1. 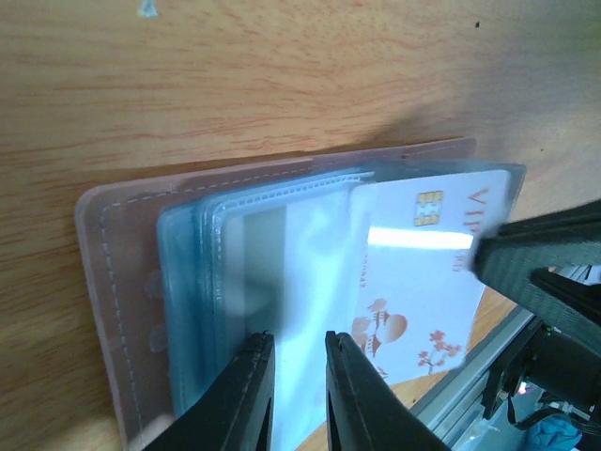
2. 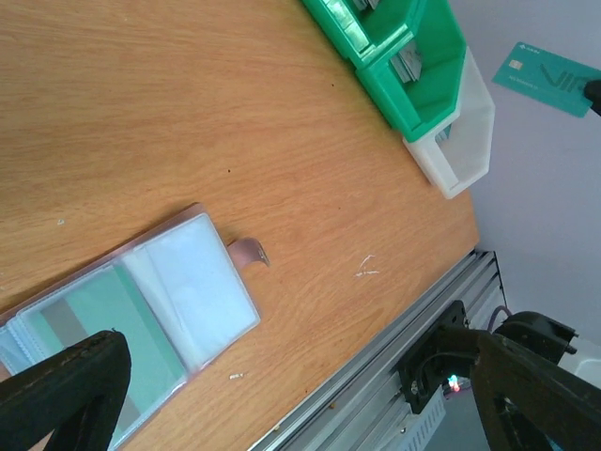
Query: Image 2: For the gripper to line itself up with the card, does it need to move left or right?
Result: right
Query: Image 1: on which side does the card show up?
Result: right
